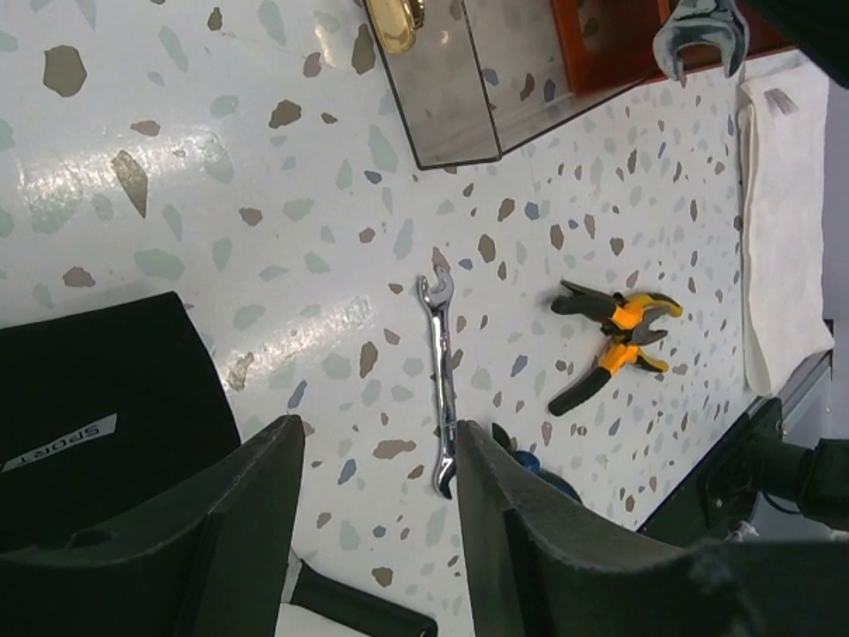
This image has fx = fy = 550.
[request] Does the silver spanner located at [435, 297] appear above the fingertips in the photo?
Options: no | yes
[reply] yes
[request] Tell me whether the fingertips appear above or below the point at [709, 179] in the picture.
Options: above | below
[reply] below
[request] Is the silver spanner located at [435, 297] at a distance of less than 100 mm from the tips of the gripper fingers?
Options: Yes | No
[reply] No
